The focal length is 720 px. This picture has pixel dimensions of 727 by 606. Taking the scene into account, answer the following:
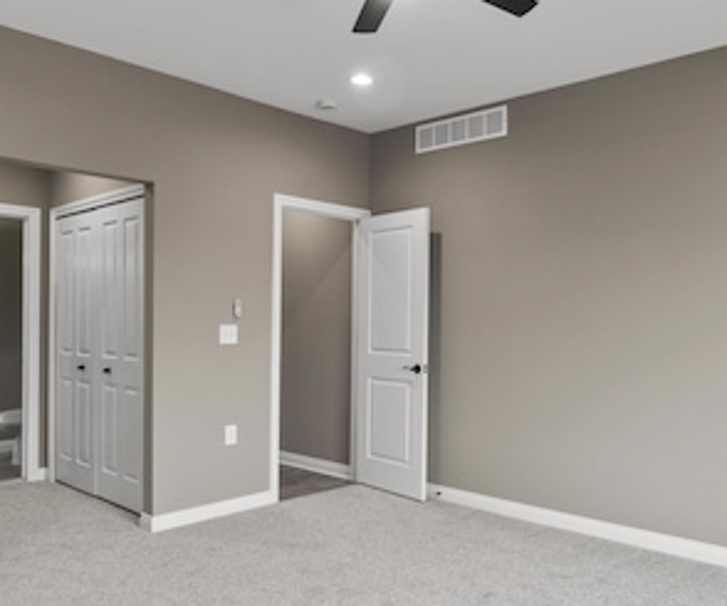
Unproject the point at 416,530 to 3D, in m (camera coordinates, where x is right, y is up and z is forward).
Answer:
(0.35, -1.39, 4.37)

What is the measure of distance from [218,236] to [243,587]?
7.28 ft

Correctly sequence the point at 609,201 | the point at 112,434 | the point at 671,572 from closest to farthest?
the point at 671,572 → the point at 609,201 → the point at 112,434

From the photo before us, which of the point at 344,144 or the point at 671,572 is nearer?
the point at 671,572

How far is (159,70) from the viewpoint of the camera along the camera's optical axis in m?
4.52

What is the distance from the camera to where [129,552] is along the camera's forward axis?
4.06 metres

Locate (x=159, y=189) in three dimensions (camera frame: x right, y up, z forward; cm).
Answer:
(-119, 68, 453)

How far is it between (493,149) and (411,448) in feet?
7.10

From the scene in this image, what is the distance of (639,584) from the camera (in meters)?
3.38

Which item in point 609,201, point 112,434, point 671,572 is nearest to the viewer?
point 671,572

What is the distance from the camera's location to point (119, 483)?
498 centimetres

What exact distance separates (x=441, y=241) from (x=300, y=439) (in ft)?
7.43

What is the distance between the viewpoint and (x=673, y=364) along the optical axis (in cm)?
386

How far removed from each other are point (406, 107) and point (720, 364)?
8.79 feet

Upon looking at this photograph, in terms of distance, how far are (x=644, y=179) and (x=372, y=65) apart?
1.69 meters

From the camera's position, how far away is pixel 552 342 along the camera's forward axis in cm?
445

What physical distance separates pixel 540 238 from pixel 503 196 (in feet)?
1.41

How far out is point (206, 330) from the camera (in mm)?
4726

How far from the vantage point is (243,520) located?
4.65m

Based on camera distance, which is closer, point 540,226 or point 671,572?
point 671,572

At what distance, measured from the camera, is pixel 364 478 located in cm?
550

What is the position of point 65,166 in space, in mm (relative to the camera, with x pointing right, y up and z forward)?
(-1585, 735, 4177)

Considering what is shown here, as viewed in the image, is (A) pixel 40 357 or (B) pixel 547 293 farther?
(A) pixel 40 357
